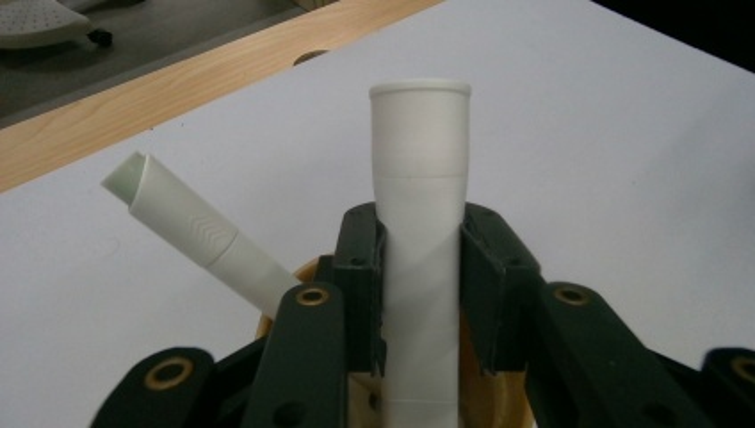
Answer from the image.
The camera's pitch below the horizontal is 54°.
